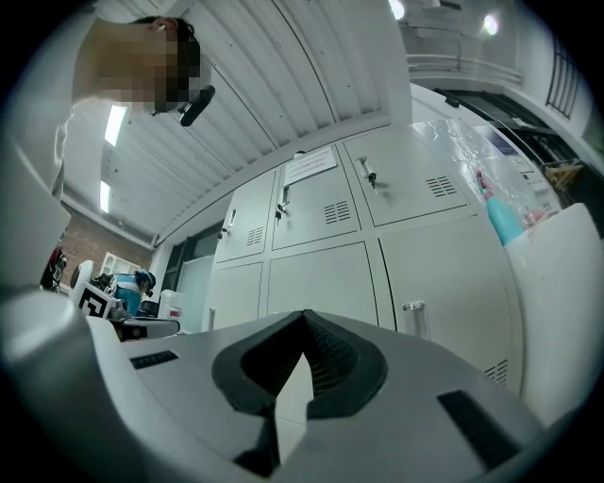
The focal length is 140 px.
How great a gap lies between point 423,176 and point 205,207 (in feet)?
8.176

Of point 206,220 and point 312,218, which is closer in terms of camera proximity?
point 312,218

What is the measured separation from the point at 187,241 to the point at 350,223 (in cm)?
345.7

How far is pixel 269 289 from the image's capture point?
0.368 metres

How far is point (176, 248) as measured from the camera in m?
2.934

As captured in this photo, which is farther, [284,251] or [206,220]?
[206,220]

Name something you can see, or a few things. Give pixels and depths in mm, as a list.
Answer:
- lockers (326, 283): 308 mm
- paper notice (309, 166): 518 mm

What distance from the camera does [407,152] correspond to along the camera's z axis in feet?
1.146

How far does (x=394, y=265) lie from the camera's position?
25.8 cm

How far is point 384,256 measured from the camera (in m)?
0.275

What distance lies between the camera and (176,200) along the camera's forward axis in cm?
205.5

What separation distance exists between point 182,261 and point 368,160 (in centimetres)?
348.4

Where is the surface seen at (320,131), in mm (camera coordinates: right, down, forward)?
(189, -1162, 1292)

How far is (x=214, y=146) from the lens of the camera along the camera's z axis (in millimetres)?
1372

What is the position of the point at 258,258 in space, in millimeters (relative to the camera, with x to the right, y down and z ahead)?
(-138, 52, 433)

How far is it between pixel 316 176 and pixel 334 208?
0.166m

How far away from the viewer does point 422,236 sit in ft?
0.825

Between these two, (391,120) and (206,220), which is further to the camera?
(206,220)
